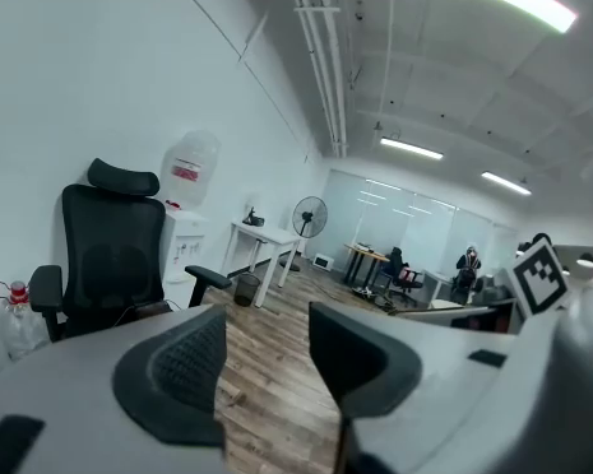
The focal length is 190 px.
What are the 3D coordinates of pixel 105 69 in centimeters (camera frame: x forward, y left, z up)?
(38.6, 82.6, 72.4)

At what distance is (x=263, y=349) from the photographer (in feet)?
4.60

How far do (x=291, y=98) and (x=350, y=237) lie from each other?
3289 millimetres

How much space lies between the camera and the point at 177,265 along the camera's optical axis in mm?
1031

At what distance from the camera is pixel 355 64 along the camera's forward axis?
7.366 ft

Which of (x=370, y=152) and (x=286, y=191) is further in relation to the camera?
(x=370, y=152)

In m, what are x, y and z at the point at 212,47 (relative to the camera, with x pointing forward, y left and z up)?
(0.831, 0.524, 1.268)

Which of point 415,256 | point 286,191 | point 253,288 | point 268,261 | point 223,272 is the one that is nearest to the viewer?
point 253,288

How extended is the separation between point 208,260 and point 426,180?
4916 mm

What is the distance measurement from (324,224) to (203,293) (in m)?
3.73

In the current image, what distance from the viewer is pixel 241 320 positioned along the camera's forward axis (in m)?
1.64

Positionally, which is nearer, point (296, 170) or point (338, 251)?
point (296, 170)

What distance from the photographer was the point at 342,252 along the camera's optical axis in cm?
458.3

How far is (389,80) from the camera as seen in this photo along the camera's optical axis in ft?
8.69

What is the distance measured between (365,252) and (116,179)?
381.2 cm

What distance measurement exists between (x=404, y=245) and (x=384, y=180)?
158.6 cm

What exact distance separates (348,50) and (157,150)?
254.2 centimetres

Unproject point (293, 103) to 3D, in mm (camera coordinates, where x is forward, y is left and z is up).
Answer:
(2259, -18, 1817)

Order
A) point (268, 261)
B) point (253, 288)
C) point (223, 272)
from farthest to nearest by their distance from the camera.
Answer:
point (268, 261) > point (223, 272) > point (253, 288)

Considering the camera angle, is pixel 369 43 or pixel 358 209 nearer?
pixel 369 43

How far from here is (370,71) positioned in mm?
2564

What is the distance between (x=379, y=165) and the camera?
14.330ft

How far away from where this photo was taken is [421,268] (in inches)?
168.05
